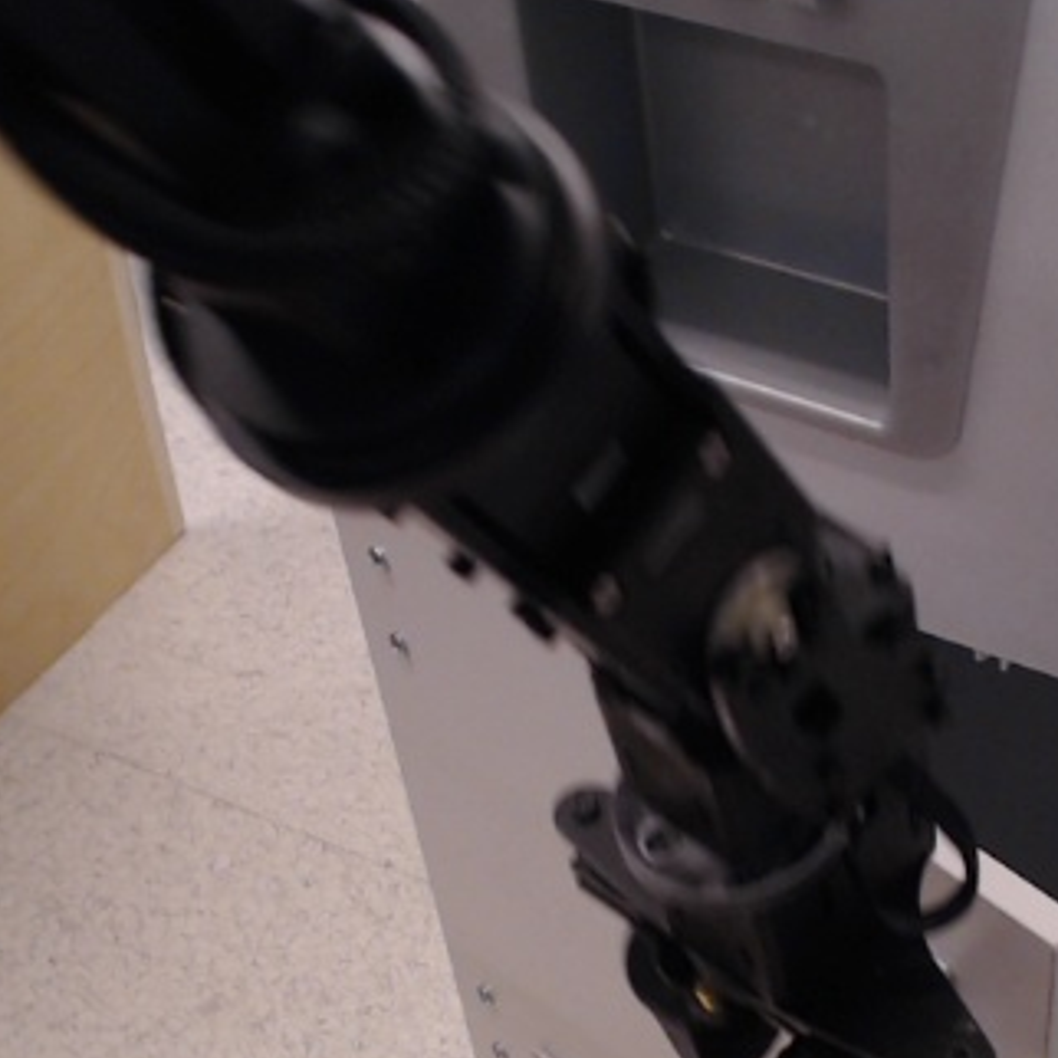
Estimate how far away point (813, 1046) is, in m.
0.37
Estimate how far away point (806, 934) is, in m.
0.35
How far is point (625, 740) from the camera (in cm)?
31.1
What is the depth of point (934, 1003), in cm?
35.5
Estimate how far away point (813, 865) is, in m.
0.32
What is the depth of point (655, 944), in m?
0.38
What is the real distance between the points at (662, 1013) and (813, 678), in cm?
13.5
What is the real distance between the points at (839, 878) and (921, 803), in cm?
2.4
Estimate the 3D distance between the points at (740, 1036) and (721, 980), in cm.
5.6
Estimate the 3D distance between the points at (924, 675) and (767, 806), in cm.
3.2
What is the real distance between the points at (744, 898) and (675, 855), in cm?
1.4
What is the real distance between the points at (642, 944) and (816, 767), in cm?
10.0
